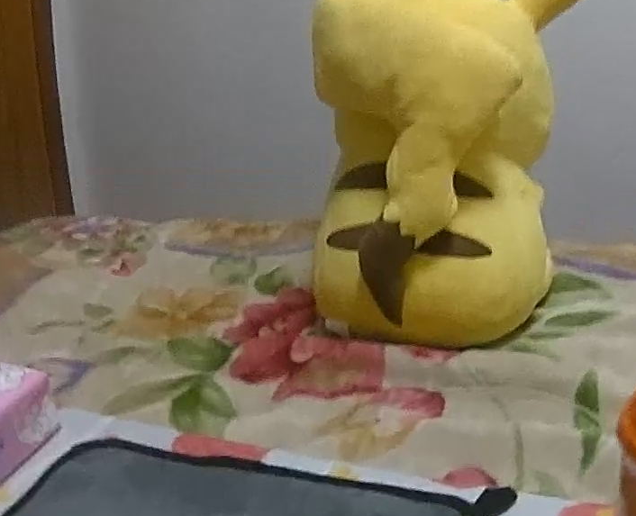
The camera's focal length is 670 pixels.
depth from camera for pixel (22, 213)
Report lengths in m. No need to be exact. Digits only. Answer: 1.9
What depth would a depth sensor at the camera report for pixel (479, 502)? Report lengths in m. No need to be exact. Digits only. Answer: 0.4
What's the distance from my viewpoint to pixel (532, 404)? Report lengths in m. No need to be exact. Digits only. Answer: 0.5
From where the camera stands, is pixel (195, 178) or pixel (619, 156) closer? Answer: pixel (619, 156)
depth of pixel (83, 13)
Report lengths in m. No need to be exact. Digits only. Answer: 1.9
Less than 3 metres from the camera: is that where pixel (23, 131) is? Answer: yes
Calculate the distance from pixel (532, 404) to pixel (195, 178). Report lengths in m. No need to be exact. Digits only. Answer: 1.5
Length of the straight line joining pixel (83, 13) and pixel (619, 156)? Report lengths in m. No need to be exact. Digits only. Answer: 1.6
